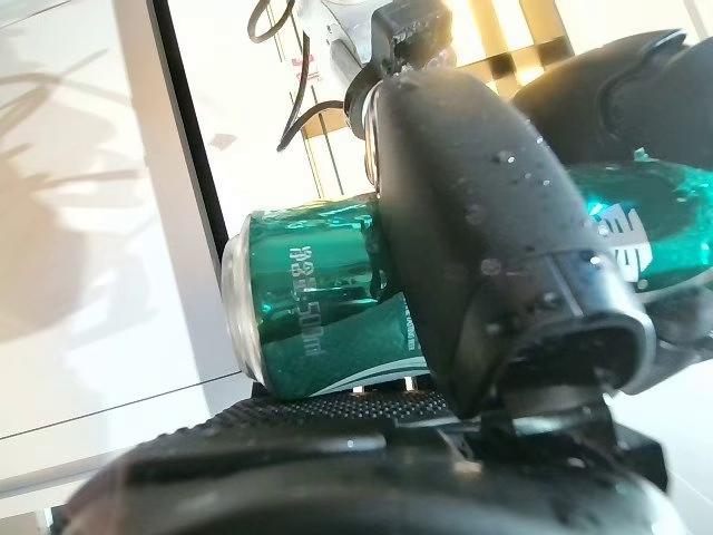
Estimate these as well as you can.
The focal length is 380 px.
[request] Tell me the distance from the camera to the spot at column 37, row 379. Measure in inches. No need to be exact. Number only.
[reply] 14
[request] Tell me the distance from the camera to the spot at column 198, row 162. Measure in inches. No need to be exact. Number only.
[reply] 13
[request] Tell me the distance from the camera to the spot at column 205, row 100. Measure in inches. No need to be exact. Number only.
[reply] 13
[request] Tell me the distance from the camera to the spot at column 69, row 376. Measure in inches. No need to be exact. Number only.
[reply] 14
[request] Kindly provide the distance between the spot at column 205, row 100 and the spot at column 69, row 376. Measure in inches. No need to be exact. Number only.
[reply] 11
